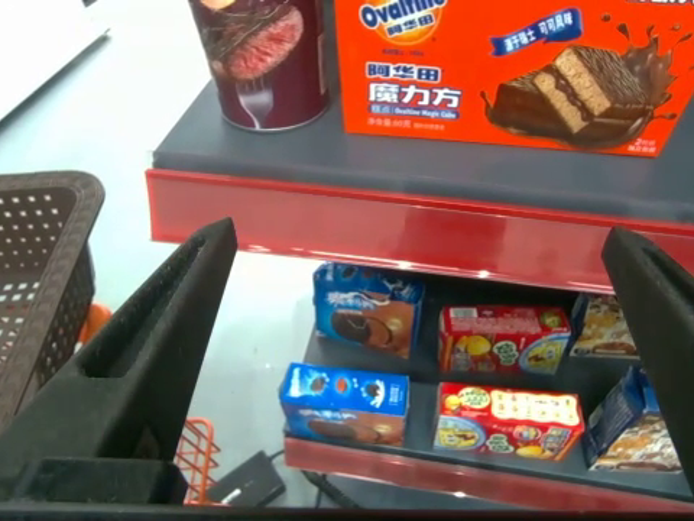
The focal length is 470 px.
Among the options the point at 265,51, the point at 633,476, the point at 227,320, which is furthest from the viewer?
the point at 227,320

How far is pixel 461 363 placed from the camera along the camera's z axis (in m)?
0.568

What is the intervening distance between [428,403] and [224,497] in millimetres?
552

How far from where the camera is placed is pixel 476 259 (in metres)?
0.242

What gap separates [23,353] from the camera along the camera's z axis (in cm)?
24.6

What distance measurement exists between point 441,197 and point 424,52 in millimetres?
70

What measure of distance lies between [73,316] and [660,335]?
33.6 centimetres

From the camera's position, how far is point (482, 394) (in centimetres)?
47.8

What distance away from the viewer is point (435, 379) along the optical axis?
0.577m

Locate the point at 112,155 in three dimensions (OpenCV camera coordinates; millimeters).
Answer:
(-799, -358, 1682)

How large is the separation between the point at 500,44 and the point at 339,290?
38.5 centimetres

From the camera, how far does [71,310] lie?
0.320m

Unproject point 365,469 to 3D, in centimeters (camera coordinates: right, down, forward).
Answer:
(2.2, 24.0, 54.1)

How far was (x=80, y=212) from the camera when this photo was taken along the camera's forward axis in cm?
31.5

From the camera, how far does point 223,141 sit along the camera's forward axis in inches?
10.58

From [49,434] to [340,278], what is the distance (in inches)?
19.53

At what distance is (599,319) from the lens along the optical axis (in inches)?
20.85

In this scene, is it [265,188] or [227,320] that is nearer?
[265,188]

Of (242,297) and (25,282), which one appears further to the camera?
(242,297)

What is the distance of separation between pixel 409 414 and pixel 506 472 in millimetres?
122

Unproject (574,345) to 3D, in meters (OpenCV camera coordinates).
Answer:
(0.282, 0.104, 0.565)

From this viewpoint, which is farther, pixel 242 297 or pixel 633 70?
pixel 242 297

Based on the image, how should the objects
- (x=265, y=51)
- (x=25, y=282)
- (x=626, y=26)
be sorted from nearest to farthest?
(x=626, y=26) → (x=265, y=51) → (x=25, y=282)
